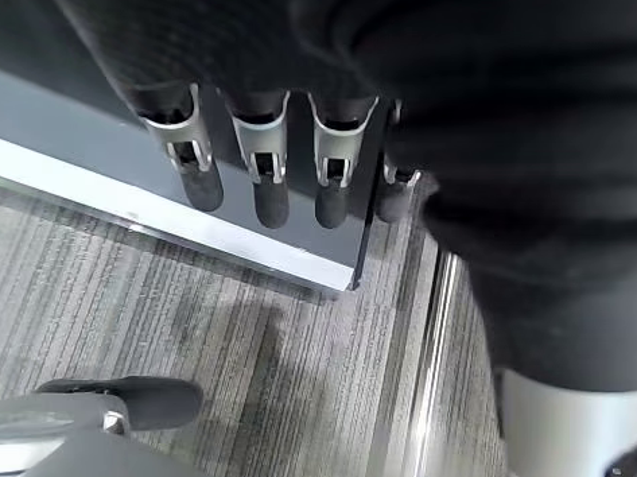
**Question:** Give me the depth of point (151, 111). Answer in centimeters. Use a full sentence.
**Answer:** From where the picture was taken, point (151, 111) is about 12.6 cm away.

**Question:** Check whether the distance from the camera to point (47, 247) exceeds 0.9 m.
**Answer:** no

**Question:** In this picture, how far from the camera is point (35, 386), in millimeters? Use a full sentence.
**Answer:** Seen from the camera, point (35, 386) lies at a depth of 467 mm.

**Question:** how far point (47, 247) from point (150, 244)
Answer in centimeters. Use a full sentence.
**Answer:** The distance from point (47, 247) to point (150, 244) is 10.7 cm.

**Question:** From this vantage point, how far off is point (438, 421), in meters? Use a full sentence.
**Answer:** In this image, the depth of point (438, 421) is roughly 0.619 m.

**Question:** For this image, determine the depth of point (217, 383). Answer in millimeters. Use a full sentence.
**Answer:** Point (217, 383) appears at a camera distance of 524 mm.

